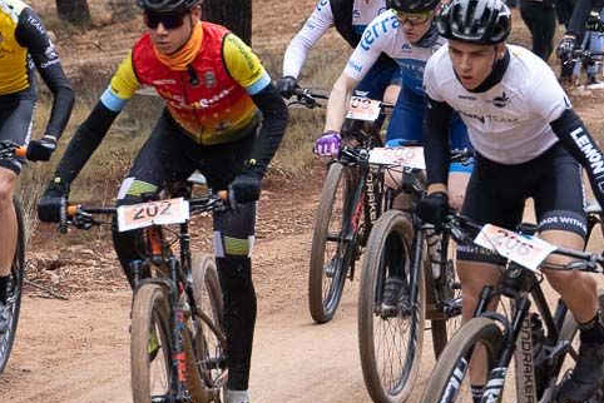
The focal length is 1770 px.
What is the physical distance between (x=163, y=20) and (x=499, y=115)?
144 centimetres

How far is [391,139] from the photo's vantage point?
31.5ft

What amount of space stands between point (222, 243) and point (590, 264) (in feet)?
5.13

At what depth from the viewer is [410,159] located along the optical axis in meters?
9.29

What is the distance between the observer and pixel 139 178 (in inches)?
301

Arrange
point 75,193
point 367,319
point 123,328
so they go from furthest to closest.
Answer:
point 75,193 > point 123,328 > point 367,319

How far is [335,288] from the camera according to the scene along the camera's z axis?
34.3 ft

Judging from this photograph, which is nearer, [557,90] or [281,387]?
[557,90]

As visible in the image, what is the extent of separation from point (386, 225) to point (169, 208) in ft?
6.75

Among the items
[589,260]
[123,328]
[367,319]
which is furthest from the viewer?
[123,328]

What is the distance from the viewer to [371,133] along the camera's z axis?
10.5 m

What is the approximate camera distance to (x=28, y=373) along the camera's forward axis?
31.2 feet

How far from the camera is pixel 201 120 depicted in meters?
7.78

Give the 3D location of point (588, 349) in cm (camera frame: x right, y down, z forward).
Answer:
(113, 59, 719)

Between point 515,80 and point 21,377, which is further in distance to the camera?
point 21,377

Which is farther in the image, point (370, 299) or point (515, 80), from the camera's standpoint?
point (370, 299)

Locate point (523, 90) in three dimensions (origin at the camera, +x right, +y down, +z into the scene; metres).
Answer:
(0.87, -0.44, 7.09)

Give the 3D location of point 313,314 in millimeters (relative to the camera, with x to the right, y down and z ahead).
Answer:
(67, 659, 10420)

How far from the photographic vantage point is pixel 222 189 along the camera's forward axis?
24.7 ft

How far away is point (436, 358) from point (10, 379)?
228cm

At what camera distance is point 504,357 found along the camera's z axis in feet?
22.1

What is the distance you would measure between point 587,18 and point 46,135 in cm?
492

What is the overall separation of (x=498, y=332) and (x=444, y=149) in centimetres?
101
